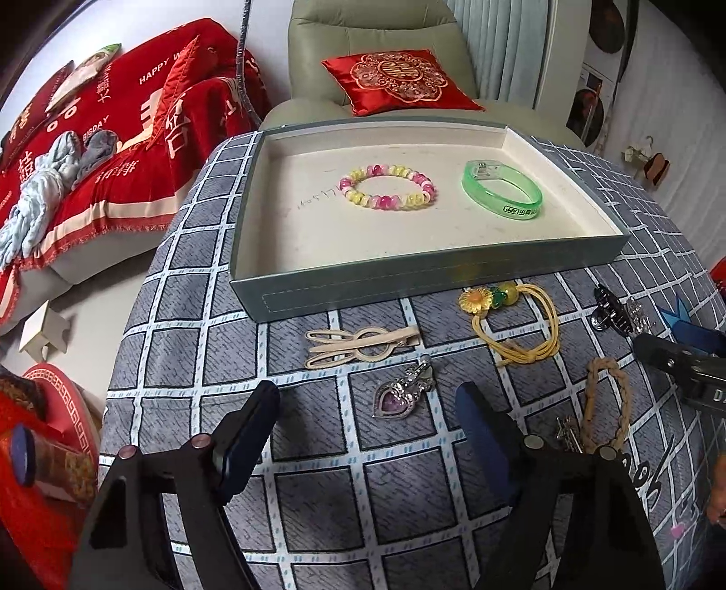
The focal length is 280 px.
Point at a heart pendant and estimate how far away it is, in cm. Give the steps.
Location: (401, 394)
Edges: (373, 415), (433, 373)
Size in the image = √((433 − 373)² + (415 − 373)²) = 73 px
Actual size ≈ 3.3 cm
Depth = focal length × actual size / size in the image = 280 × 3.3 / 73 = 12.7 cm
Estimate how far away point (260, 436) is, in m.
0.087
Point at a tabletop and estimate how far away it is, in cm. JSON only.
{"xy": [190, 326], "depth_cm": 14.3}
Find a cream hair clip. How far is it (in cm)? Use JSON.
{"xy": [359, 345], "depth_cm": 13.3}
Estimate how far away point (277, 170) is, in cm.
23.3
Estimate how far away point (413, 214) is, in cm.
18.9
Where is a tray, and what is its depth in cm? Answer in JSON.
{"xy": [409, 284], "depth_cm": 14.2}
